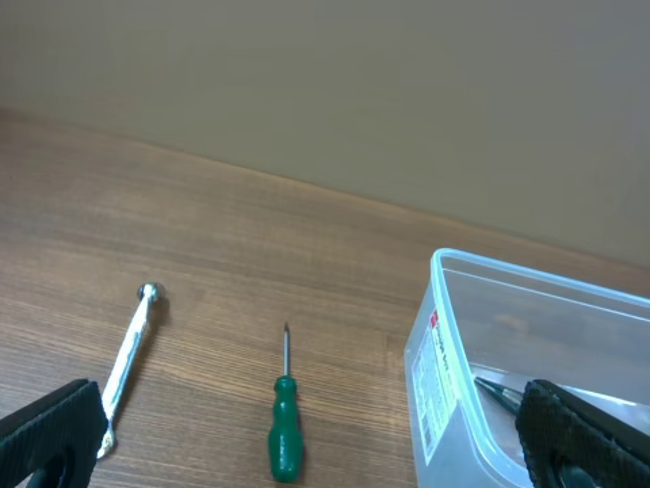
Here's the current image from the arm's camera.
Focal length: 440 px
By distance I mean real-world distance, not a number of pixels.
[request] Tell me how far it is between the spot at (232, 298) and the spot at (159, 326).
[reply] 66 mm.
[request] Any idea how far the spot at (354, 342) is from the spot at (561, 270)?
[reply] 360 mm.
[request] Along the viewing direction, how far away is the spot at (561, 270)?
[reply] 580 mm.
